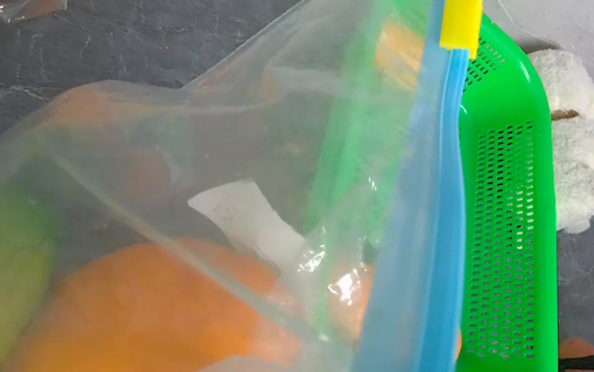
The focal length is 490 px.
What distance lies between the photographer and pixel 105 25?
0.378m

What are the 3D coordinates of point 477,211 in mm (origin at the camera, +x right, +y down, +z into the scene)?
(205, 27, 523)

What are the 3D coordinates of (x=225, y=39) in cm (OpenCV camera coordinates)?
(-5.7, -11.8, 42.7)

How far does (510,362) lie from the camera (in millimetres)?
415

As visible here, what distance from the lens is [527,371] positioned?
39.7 cm

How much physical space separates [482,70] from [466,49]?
0.455 m

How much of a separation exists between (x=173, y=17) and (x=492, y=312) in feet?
1.238

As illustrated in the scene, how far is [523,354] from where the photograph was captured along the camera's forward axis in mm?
409

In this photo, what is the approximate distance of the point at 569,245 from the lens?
0.644 meters

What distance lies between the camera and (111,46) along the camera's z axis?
14.82 inches

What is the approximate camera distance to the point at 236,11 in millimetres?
438

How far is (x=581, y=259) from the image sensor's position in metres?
0.654

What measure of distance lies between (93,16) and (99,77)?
0.145 ft

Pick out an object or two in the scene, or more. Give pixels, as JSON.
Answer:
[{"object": "bagged mangoes", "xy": [145, 322]}]
